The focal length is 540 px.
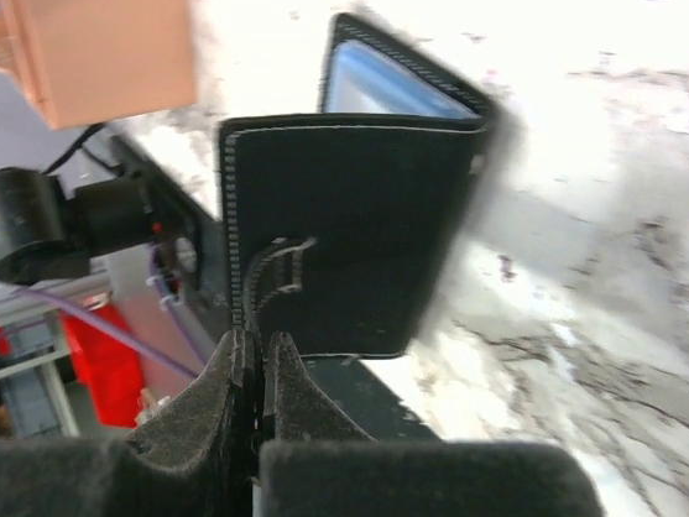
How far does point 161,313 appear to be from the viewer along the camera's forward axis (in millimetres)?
578

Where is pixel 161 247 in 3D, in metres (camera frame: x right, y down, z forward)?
(-0.167, -0.010, 0.475)

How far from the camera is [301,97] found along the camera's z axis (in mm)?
240

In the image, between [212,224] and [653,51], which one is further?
[212,224]

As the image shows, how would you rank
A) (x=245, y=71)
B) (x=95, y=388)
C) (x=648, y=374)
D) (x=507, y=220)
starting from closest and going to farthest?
(x=648, y=374) → (x=507, y=220) → (x=245, y=71) → (x=95, y=388)

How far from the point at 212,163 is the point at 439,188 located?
0.709ft

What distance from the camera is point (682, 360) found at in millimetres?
143

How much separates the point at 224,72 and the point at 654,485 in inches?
10.35

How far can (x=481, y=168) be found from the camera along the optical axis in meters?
0.172

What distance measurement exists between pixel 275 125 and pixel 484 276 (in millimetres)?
89

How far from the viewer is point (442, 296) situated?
0.206 meters

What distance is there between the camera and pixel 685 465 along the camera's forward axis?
0.150m

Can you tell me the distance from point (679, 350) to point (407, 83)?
10.8 centimetres

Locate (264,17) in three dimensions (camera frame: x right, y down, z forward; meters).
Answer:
(-0.037, -0.110, 0.245)

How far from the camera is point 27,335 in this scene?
237.1 cm

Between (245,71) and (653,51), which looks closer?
(653,51)

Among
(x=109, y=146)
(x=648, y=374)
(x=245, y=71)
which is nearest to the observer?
(x=648, y=374)

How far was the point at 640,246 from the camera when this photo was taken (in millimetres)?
143

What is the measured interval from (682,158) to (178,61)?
27.1cm

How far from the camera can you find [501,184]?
0.170 metres

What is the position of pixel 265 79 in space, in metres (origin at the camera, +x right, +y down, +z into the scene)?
(-0.039, -0.087, 0.260)

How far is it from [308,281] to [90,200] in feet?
1.035

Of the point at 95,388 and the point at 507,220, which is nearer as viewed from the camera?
the point at 507,220
